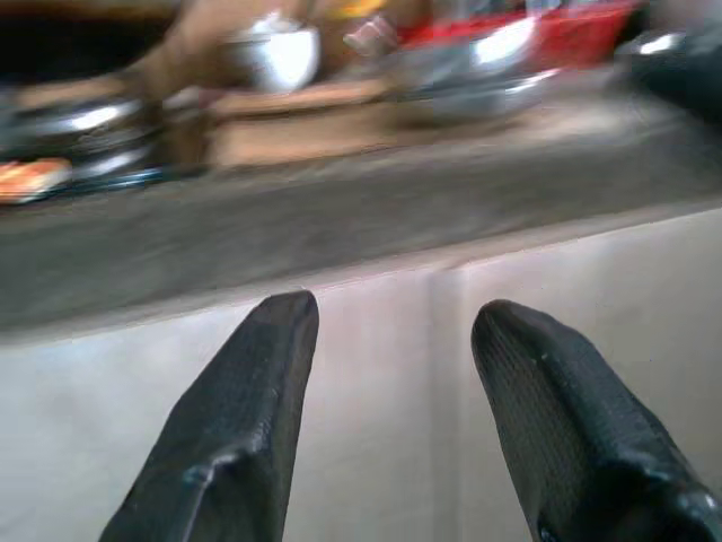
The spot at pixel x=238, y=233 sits 330 millimetres from the camera.
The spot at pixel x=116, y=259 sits 321 millimetres from the camera.
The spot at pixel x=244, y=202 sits 320 millimetres from the camera.
